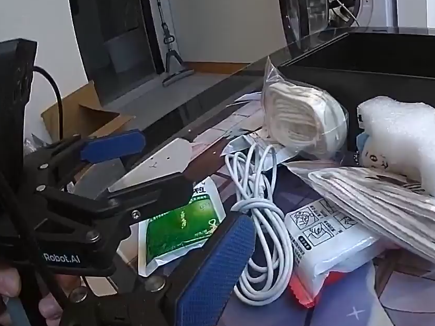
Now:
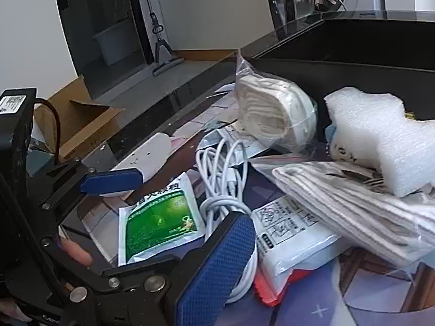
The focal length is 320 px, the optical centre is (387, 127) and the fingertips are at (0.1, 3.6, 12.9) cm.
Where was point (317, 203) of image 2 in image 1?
[356, 205]
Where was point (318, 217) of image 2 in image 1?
[357, 219]
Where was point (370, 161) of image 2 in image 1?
[404, 167]
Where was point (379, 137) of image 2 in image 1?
[419, 141]
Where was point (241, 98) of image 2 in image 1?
[269, 104]
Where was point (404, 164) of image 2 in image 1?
out of view
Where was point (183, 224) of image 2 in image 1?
[209, 227]
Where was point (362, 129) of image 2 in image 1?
[401, 134]
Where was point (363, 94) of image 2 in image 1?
[398, 103]
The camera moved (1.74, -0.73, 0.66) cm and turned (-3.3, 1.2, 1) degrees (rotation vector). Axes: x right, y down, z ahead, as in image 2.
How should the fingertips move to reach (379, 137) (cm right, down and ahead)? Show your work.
In image 1: (419, 141)
Lens distortion: small
Without the rotation = (419, 141) rotated by (3.3, -1.2, -1) degrees = (412, 122)
Parallax in x = 412 - 379 = 33 px
Pixels from centre = 412 - 387 = 25 px
Depth = (focal length * move right - pixels from centre * move ahead) / parallax = (320 * 1.74 - 25 * 0.66) / 33 = (556.8 - 16.5) / 33 = 540.3 / 33 = 16.4 cm
Right of the camera = (x - centre x) * depth / focal length = (379 - 387) * 16.4 / 320 = -0.4 cm
Down from the camera = (y - centre y) * depth / focal length = (137 - 127) * 16.4 / 320 = 0.5 cm
Offset = (right, down, depth) - fingertips = (-0.4, 0.5, 16.4) - (0.1, 3.6, 12.9) = (-0.5, -3.1, 3.5) cm
Would closing now pinch that exact spot? no
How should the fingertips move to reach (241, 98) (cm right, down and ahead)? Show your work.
In image 1: (269, 104)
Lens distortion: too large to triangulate
Estimated depth ≈ 25.1 cm
Right of the camera ≈ -12.4 cm
Down from the camera ≈ -2.5 cm
Offset = (right, down, depth) - fingertips = (-12.4, -2.5, 25.1) - (0.1, 3.6, 12.9) = (-12.5, -6.1, 12.2) cm
Would closing now pinch that exact spot? no
